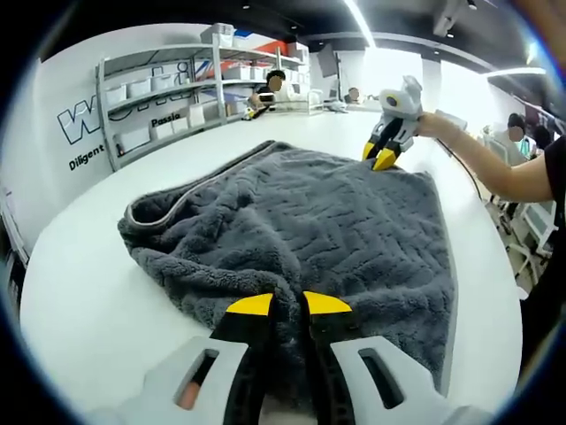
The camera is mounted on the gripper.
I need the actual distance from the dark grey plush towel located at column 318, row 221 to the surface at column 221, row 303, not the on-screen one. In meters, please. 0.112 m
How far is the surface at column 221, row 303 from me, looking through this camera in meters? 0.107 m
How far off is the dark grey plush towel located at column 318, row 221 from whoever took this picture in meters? 0.176 m
